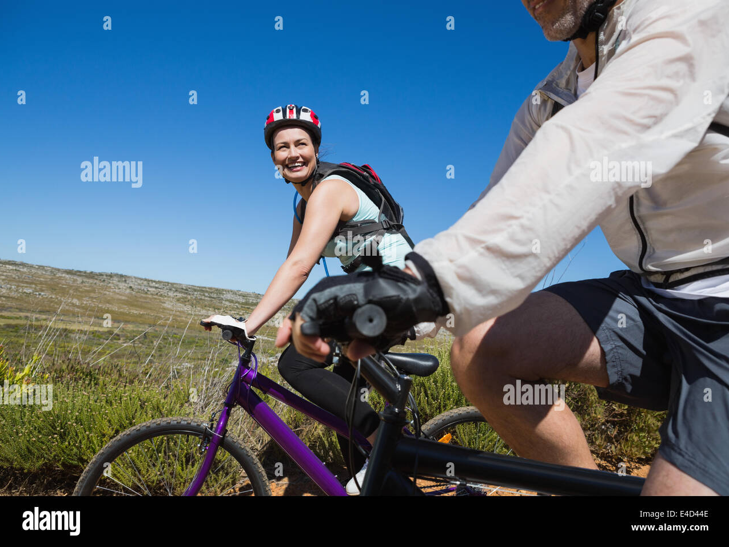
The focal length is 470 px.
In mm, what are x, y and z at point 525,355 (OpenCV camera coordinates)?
(528, 267, 1543)

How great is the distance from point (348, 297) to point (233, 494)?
8.32ft

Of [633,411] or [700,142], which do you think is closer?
[700,142]

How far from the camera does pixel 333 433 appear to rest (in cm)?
391

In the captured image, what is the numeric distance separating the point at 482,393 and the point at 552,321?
1.16ft

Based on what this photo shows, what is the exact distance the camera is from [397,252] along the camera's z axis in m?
2.78

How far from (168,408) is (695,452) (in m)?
3.50

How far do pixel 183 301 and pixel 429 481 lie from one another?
19.0 meters

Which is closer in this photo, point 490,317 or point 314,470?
point 490,317

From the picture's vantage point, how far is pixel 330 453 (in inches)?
151

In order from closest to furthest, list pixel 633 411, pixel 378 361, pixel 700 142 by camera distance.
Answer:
pixel 700 142
pixel 378 361
pixel 633 411

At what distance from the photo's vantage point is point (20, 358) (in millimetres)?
5601

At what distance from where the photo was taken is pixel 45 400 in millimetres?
3718

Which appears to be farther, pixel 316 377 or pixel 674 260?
pixel 316 377

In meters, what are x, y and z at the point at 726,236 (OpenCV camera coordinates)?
(0.98, -0.10, 1.28)

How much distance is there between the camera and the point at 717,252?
1.29 m

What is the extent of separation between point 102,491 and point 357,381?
2.14 metres

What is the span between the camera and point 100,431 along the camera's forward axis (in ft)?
11.0

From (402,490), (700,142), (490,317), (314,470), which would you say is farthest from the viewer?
(314,470)

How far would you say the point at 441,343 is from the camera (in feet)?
19.1

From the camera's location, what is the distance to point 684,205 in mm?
1287

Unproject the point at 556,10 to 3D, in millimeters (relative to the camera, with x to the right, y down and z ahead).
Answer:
(638, -876, 1570)

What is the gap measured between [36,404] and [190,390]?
1.12 metres
